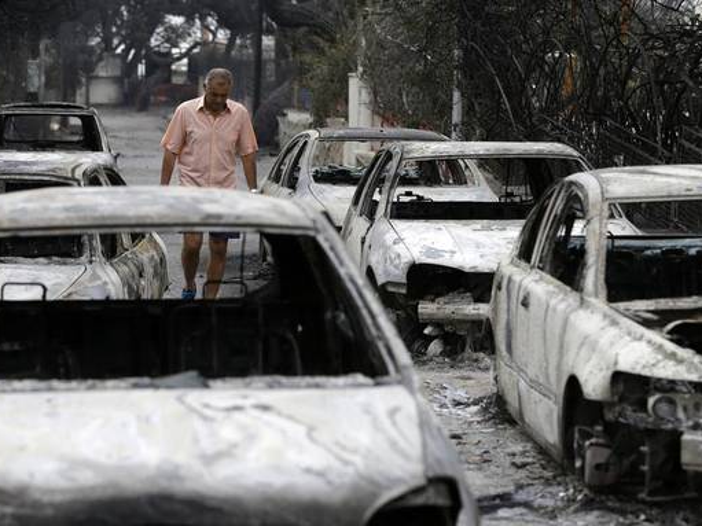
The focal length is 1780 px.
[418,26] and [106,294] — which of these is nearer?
[106,294]

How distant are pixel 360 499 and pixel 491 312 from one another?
4826mm

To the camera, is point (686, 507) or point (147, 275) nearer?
point (686, 507)

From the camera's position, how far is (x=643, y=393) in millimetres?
6855

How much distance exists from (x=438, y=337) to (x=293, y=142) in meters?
5.87

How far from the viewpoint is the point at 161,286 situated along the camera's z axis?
11134mm

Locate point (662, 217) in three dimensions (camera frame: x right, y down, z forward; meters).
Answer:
(2.83, -0.41, 16.12)

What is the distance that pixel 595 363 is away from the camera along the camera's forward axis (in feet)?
22.9

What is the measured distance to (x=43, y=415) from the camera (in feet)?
16.1

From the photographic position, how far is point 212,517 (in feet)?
14.9

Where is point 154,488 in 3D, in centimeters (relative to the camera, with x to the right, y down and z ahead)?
(-50, 57, 455)

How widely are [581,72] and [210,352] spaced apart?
1339 cm

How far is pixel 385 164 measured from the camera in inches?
509

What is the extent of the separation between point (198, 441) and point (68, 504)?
403 mm

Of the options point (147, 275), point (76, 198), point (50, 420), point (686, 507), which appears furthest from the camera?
point (147, 275)

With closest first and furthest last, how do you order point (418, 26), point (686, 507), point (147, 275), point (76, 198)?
point (76, 198)
point (686, 507)
point (147, 275)
point (418, 26)

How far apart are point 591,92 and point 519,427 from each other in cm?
951

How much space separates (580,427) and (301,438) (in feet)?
8.81

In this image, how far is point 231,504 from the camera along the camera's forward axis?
4534mm

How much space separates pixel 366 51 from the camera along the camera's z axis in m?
28.3

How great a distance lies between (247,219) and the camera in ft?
18.7

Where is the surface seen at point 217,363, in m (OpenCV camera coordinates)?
(-0.47, 0.35, 6.26)

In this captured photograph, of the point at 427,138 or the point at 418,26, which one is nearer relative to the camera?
the point at 427,138
